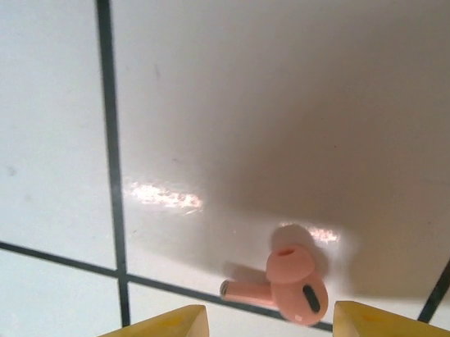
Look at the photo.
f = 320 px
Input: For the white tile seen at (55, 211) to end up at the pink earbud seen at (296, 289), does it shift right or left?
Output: right
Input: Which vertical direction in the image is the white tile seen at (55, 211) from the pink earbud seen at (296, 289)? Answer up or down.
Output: up
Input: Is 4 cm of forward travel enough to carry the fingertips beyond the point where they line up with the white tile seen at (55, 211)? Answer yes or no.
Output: yes
